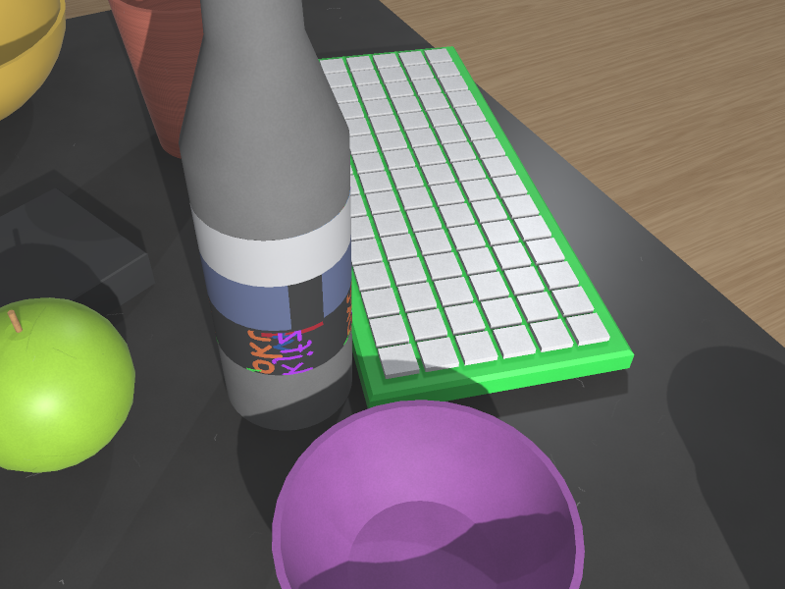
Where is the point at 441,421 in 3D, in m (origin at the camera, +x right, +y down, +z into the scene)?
(0.020, 0.052, 0.327)

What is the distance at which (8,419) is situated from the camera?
0.30m

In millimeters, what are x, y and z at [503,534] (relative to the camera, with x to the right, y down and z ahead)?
(45, 96, 317)

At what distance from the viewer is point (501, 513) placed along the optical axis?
0.32m

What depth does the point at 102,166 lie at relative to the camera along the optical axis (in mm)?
491

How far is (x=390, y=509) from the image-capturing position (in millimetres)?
328

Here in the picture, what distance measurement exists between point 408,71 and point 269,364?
29.5 centimetres

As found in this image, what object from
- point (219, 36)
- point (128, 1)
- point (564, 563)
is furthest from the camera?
point (128, 1)

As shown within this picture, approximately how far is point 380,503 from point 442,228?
16.8cm

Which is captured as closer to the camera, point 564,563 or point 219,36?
point 219,36

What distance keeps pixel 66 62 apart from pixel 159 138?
13.6cm

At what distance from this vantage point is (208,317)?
0.41 meters

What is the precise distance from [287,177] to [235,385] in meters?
0.12

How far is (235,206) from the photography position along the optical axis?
0.27m

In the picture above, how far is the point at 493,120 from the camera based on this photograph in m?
0.51

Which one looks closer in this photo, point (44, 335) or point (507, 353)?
point (44, 335)

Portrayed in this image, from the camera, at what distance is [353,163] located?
18.80 inches
